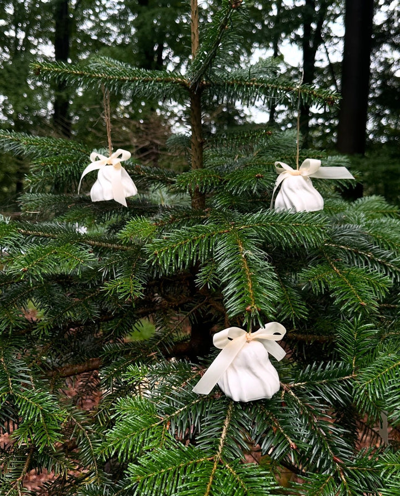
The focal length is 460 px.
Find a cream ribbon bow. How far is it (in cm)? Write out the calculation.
Position in the image: (234, 347)
Edge pixels: (193, 389), (280, 324)
Size in pixels = sqrt((280 - 193)**2 + (389 - 324)**2) = 109 px
Physical size ~ 9.1 cm
Depth = focal length * physical size / size in pixels = 460 * 9.1 / 109 = 38.4 cm
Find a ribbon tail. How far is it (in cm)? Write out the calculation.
Position in the image: (219, 366)
Edge pixels: (198, 394), (244, 335)
Size in pixels = sqrt((244 - 198)**2 + (394 - 335)**2) = 75 px
Physical size ~ 6.2 cm
Depth = focal length * physical size / size in pixels = 460 * 6.2 / 75 = 38.0 cm
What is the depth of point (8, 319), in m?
0.47
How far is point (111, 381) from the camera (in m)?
0.49
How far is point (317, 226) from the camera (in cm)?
43.6
